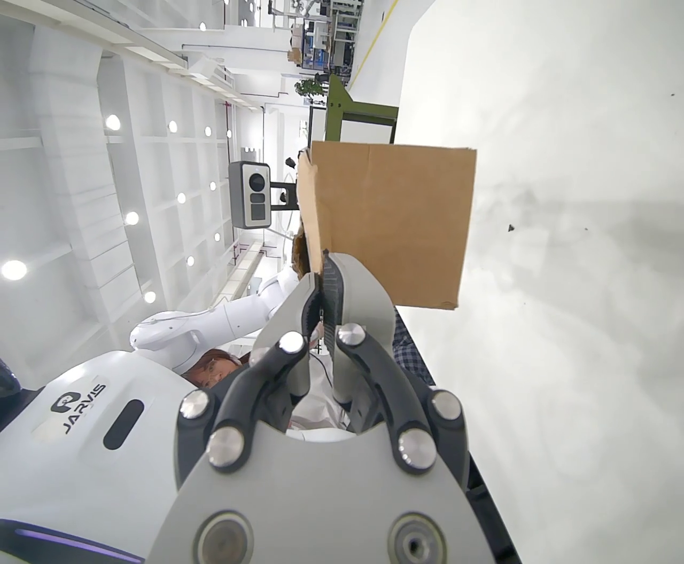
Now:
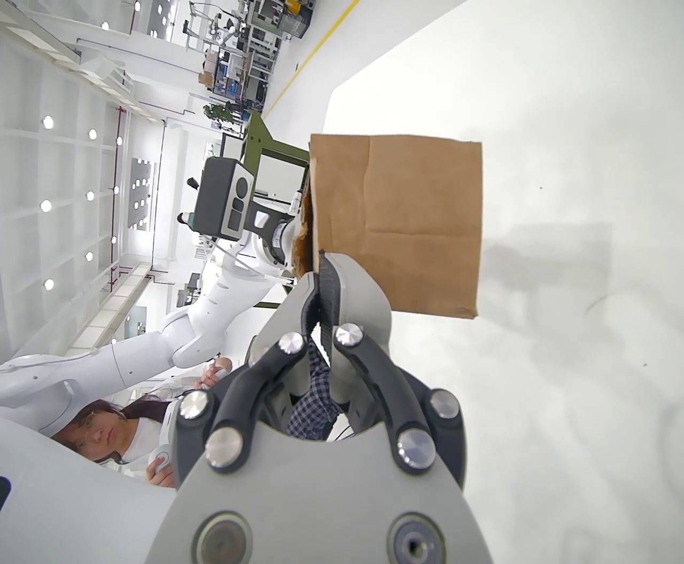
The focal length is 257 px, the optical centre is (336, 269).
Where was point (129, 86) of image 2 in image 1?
[230, 80]
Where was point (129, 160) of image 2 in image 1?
[238, 150]
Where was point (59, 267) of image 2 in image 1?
[197, 247]
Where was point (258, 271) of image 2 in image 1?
hidden
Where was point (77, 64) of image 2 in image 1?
[186, 69]
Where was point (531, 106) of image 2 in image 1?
out of view
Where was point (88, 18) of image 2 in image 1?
[187, 23]
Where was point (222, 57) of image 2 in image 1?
[307, 29]
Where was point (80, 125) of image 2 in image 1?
[197, 125]
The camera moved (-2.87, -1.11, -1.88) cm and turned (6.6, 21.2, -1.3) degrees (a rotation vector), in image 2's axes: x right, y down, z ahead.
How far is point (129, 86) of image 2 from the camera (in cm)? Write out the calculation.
Match in image 1: (230, 80)
Lens distortion: too large to triangulate
Depth by eye ~ 474.3 cm
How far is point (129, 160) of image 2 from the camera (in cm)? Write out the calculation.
Match in image 1: (238, 150)
Lens distortion: too large to triangulate
Depth by eye ~ 552.0 cm
